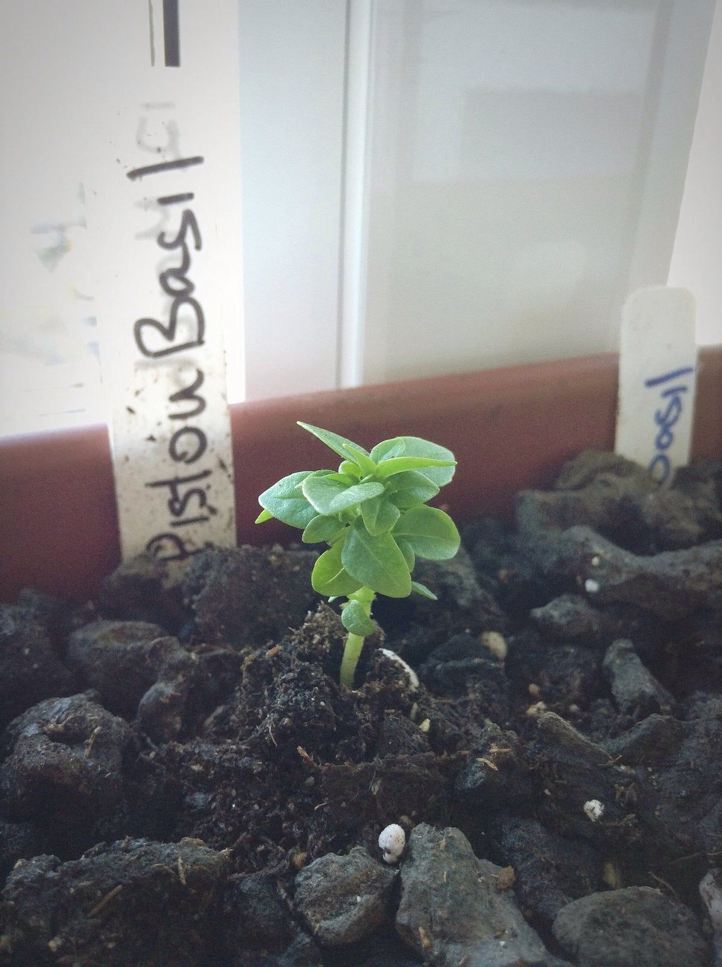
[request] What distance is there between point (443, 601) and the lava rock located at (248, 593)?
a) 3.4cm
b) 2.1cm
[reply] a) 3.4cm
[request] Between the white plastic plant label located at (657, 380) and the green leaf located at (406, 465), what's the distance?
a) 7.2cm
b) 22.3cm
c) 15.3cm
d) 10.4cm
[reply] d) 10.4cm
[request] How far is the lava rock located at (248, 593) from where the picture was taken?
a) 92.7cm
b) 194.7cm
c) 44.2cm
d) 21.0cm
[reply] d) 21.0cm
[request] Which is farther away in this picture, the basil seedling or the white plastic plant label located at (657, 380)?
a) the basil seedling
b) the white plastic plant label
[reply] b) the white plastic plant label
[request] How far away from the viewer does the green leaf located at (406, 465) sit?
a) 11.5cm
b) 17.3cm
[reply] b) 17.3cm
[request] Say whether point (71, 781) sits closer to the lens than point (577, 49) does.
a) Yes
b) No
[reply] a) Yes
